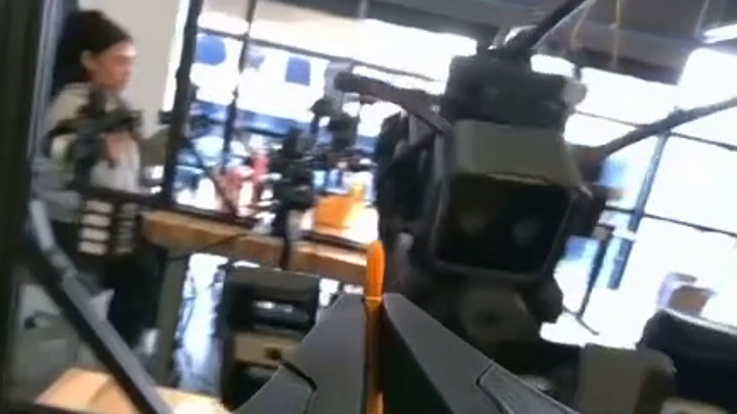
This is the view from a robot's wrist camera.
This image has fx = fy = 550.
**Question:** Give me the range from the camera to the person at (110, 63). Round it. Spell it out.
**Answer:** One hundred eighty-one centimetres.

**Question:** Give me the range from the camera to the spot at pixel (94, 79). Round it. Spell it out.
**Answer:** One hundred eighty centimetres.

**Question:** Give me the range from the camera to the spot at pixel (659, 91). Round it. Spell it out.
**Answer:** Four hundred fifty-four centimetres.

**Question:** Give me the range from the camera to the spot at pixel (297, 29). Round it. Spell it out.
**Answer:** Three hundred eighty-seven centimetres.

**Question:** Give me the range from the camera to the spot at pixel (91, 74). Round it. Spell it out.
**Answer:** One hundred seventy-nine centimetres.

